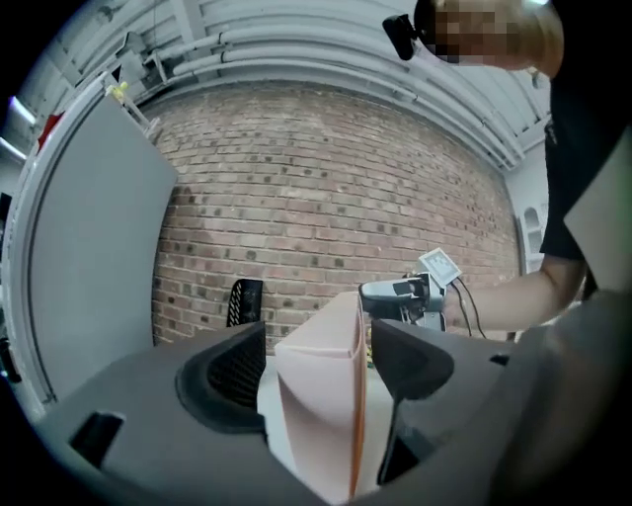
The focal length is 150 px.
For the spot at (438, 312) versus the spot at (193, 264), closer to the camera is the spot at (438, 312).
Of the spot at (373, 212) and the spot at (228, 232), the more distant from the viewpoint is the spot at (373, 212).
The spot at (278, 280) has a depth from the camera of 57.1 cm.
